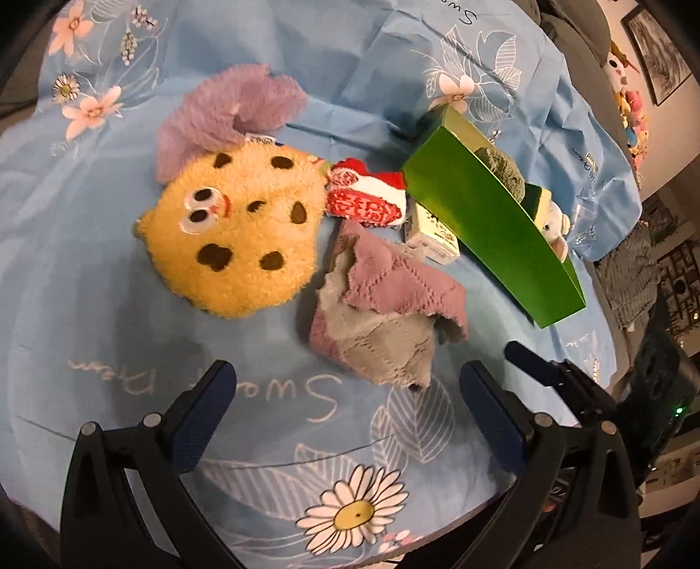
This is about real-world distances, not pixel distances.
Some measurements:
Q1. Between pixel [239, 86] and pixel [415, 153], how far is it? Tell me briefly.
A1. Approximately 150 mm.

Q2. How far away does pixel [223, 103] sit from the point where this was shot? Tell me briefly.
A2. 118 mm from the camera.

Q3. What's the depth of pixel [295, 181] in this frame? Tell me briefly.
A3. I'd say 164 mm.

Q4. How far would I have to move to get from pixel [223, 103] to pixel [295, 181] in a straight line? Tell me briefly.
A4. Straight line: 72 mm.

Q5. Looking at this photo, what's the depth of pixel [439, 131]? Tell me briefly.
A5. The camera is 181 mm from pixel [439, 131].

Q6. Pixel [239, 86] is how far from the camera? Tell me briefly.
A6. Pixel [239, 86] sits about 112 mm away.

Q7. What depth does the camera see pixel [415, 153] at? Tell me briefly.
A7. I'd estimate 204 mm.

